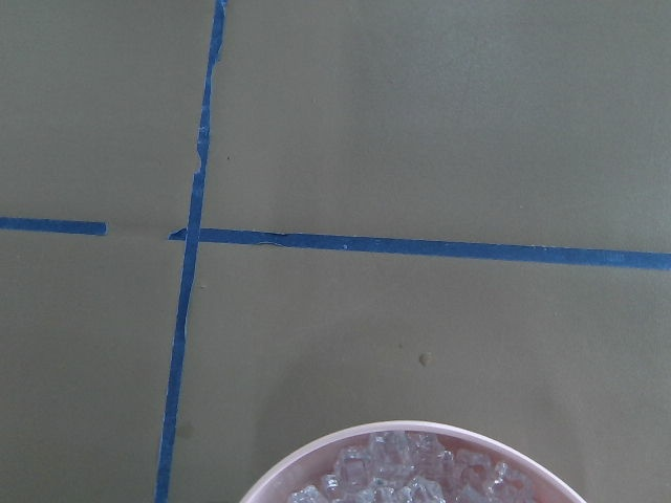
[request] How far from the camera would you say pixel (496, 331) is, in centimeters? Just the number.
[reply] 30.8
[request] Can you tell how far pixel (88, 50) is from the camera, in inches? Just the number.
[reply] 15.5
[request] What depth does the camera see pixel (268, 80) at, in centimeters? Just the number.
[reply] 35.9
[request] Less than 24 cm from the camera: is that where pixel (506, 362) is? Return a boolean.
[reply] false
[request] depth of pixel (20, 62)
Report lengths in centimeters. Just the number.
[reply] 40.5
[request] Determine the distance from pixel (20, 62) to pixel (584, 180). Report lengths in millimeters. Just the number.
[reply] 449
